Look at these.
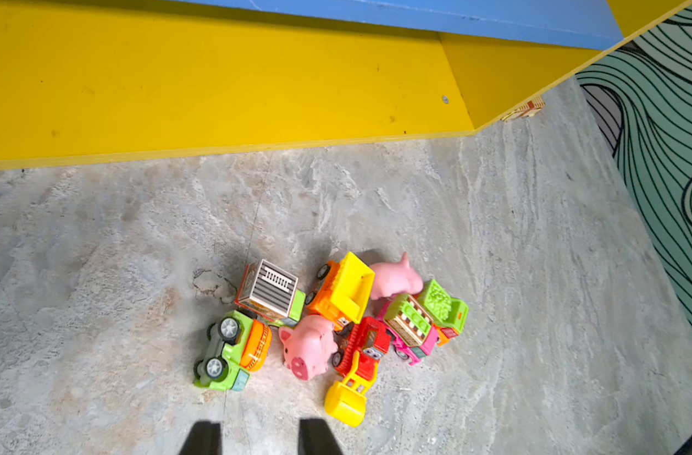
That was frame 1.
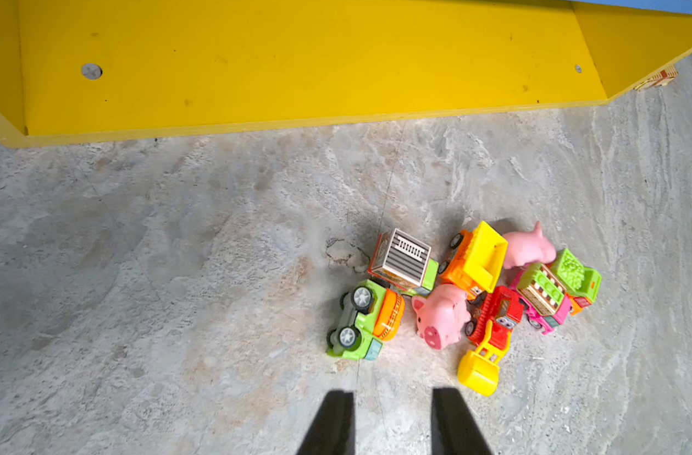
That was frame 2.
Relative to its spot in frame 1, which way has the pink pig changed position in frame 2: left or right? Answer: right
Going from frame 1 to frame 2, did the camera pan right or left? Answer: left
